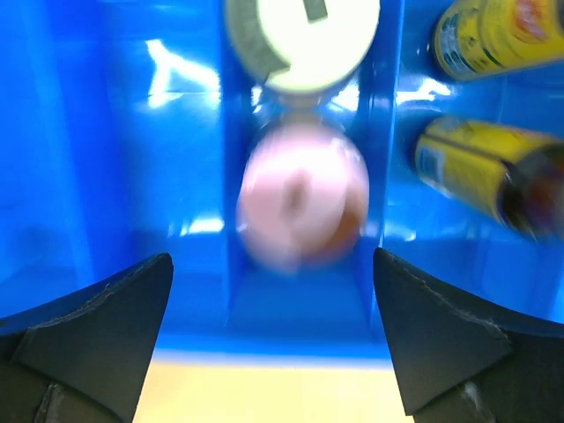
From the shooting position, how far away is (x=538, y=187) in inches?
4.36

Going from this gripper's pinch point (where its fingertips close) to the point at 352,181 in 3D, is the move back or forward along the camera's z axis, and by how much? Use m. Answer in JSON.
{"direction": "back", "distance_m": 0.031}

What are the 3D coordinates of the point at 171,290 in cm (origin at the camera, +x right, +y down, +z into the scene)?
(-7.5, 5.1, 23.1)

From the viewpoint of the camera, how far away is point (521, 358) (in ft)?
0.18

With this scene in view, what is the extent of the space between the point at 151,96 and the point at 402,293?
0.619 ft

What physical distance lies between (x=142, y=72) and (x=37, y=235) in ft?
0.47

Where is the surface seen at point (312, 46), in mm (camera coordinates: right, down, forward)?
(9, -51, 104)

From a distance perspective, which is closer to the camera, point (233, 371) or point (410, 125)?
point (410, 125)

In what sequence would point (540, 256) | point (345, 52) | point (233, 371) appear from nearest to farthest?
point (345, 52)
point (540, 256)
point (233, 371)

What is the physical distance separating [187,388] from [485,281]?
248mm

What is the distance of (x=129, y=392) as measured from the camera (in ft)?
0.35

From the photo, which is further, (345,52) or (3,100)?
(3,100)

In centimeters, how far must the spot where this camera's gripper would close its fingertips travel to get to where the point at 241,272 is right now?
9.1

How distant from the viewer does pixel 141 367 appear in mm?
116

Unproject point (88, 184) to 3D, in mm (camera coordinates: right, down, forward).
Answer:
(-111, -17, 196)

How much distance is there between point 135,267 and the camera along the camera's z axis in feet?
0.40

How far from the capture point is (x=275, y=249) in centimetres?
12.7

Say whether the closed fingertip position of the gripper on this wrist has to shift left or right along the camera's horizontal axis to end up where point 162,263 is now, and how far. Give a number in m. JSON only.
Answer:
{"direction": "left", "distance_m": 0.043}

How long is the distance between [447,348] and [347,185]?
5.8cm

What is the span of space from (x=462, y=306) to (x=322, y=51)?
8.1 cm

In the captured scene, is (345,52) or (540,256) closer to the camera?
(345,52)

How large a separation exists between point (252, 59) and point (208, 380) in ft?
0.88

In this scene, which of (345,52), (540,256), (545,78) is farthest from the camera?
(545,78)

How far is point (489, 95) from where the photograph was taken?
20.5 centimetres

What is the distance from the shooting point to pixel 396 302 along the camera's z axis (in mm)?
118

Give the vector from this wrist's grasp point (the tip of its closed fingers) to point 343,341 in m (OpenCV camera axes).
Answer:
(0.036, 0.048, 0.033)

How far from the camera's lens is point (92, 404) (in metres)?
0.09
